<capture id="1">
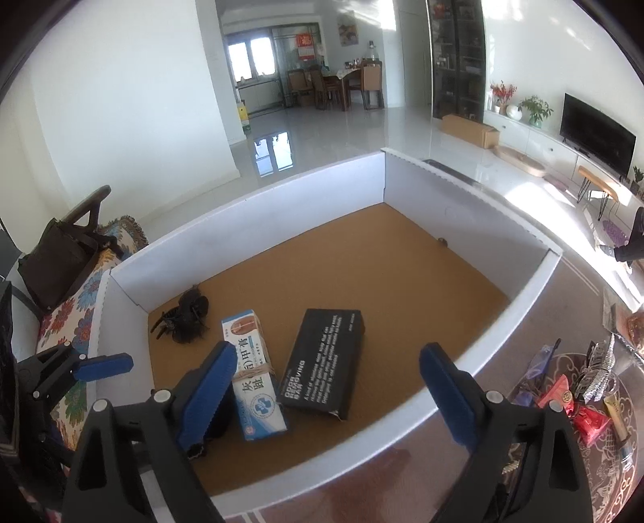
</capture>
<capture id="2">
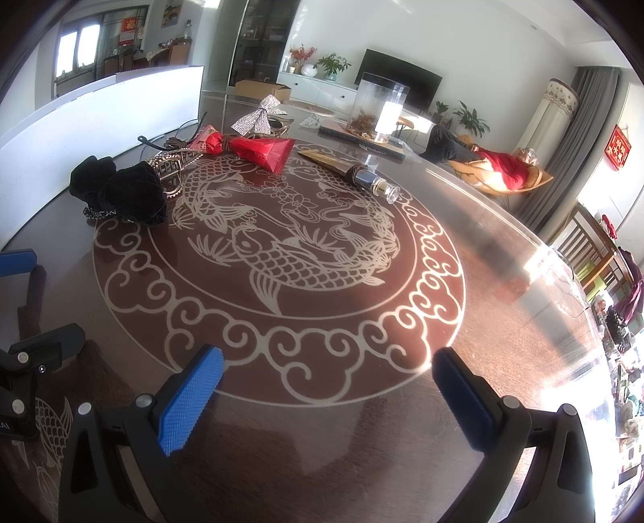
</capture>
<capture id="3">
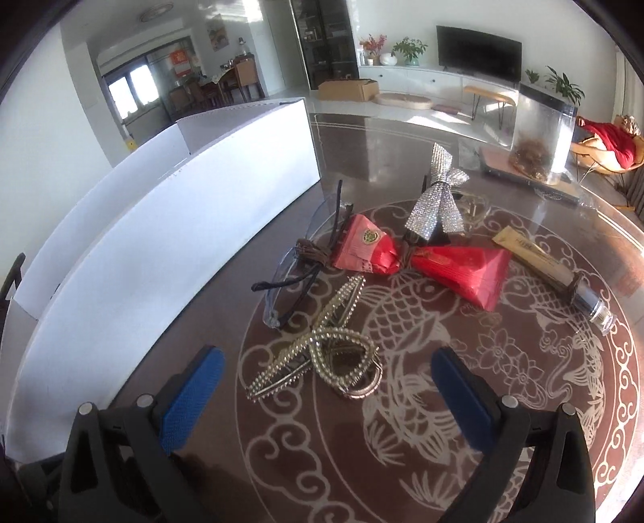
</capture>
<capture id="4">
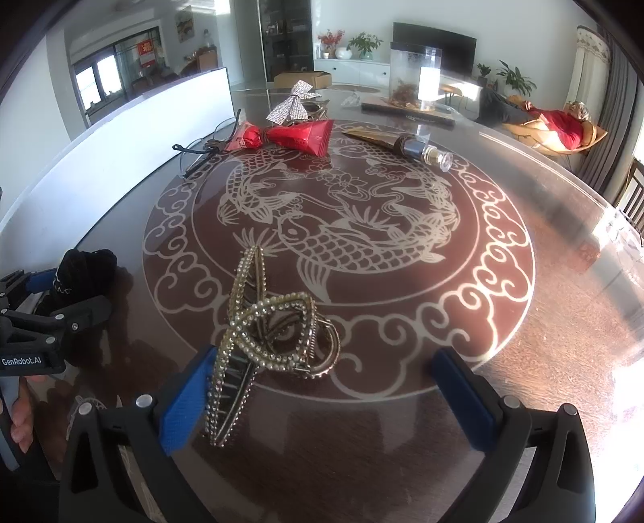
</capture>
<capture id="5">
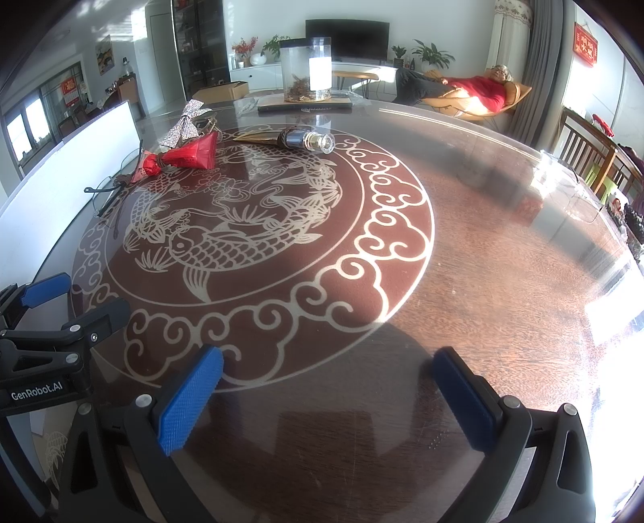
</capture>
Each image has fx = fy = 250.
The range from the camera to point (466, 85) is 1.16 metres.
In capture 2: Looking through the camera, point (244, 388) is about 0.11 metres away.
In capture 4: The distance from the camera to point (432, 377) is 0.11 metres.
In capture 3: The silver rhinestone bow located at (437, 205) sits 0.16 metres from the camera.
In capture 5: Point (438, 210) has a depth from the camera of 0.18 metres.
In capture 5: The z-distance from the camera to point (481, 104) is 1.13 metres.
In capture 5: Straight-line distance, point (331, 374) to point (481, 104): 1.91 metres.
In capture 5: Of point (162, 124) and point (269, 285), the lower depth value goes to point (269, 285).
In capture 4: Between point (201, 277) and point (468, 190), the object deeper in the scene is point (468, 190).
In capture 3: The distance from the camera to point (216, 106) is 3.18 metres.
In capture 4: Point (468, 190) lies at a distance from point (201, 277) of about 0.24 metres.
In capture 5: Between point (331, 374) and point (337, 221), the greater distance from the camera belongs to point (337, 221).
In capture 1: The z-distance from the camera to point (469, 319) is 0.24 metres.
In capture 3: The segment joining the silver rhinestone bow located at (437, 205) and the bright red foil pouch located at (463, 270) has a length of 0.05 metres.
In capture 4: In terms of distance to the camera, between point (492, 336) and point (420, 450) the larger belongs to point (492, 336).
